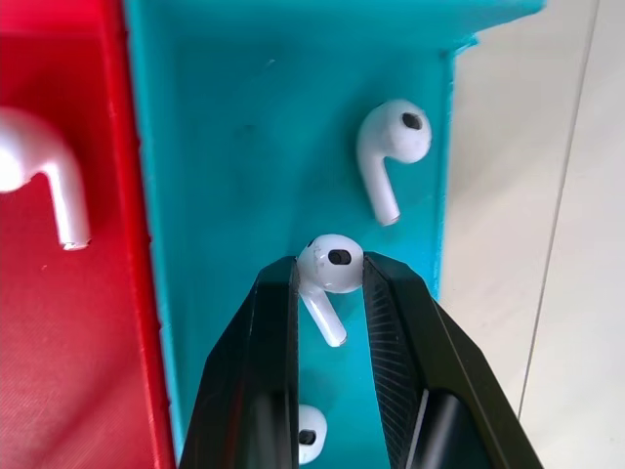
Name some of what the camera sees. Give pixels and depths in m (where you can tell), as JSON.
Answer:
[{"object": "earbud", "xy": [328, 266], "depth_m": 0.098}, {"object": "blue tray", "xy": [244, 118]}]

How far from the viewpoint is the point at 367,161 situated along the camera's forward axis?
116 millimetres

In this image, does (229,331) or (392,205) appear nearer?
(229,331)

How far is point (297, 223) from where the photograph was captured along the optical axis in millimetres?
123

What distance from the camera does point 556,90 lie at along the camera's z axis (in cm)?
14.8

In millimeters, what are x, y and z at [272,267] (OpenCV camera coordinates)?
(-8, 7, 87)

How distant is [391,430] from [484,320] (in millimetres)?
112

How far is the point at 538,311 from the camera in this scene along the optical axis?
17.4 centimetres

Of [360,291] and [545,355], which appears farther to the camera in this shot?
[545,355]

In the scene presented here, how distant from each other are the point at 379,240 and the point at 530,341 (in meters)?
0.102

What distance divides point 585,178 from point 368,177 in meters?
0.110

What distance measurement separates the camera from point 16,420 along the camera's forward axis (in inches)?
5.19

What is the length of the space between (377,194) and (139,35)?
0.076 meters

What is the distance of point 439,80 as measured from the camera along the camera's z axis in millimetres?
125

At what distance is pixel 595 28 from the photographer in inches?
5.74

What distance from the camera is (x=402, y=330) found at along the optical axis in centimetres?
6.6

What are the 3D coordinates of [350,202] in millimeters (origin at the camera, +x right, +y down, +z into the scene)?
(14, -10, 126)

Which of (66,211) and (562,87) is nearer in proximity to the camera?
(66,211)
